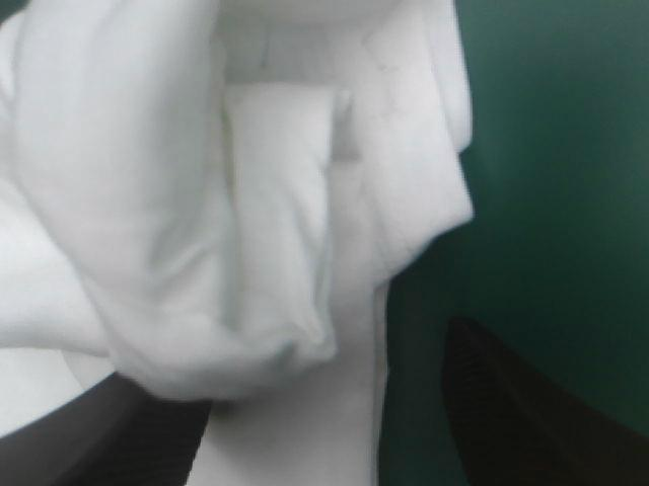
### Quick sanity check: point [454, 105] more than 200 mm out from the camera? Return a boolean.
False

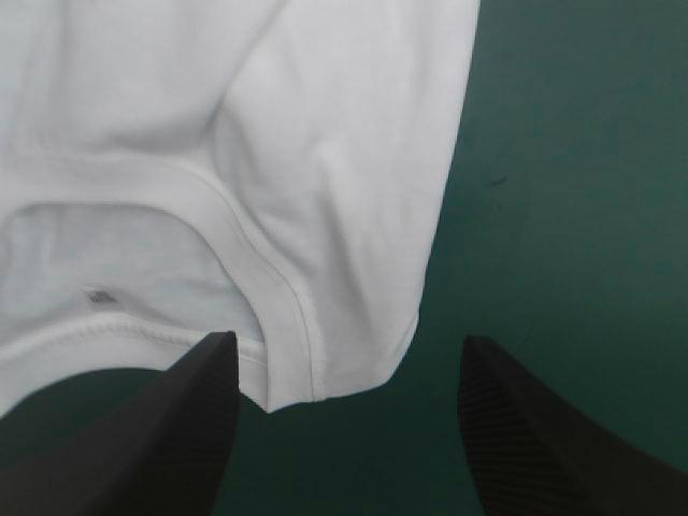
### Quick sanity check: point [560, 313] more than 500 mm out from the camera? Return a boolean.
False

